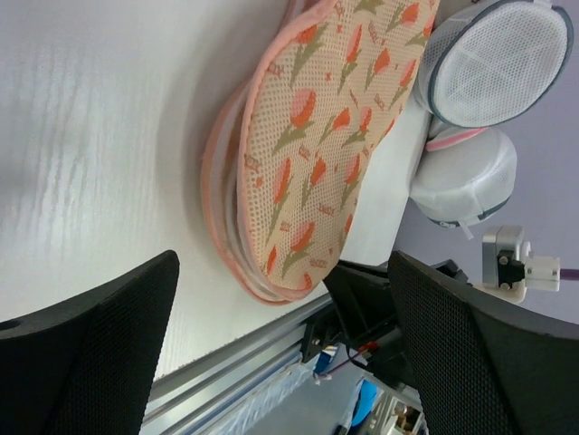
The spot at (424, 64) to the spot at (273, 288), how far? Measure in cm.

36.3 cm.

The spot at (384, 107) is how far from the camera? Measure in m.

0.323 m.

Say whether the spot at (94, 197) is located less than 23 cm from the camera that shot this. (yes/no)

Yes.

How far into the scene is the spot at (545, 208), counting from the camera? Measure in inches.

24.9 in.

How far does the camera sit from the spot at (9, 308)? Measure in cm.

16.2 cm.

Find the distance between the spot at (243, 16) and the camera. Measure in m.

0.218 m.

